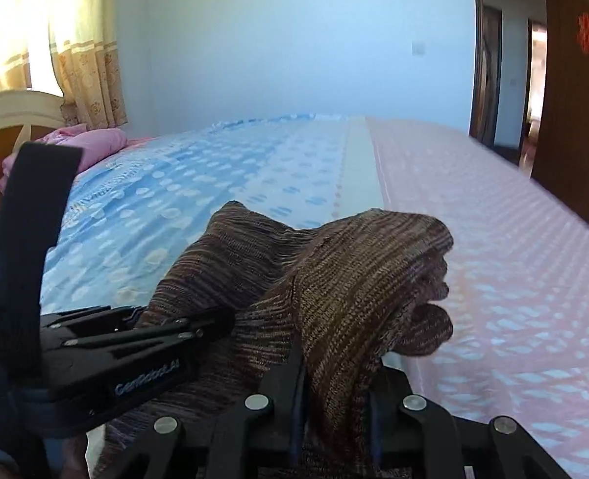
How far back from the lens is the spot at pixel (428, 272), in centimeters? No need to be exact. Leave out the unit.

11

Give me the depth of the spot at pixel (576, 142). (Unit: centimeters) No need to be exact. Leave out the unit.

140

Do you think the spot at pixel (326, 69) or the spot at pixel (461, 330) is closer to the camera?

spot at pixel (461, 330)

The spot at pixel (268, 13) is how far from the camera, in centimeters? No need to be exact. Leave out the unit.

172

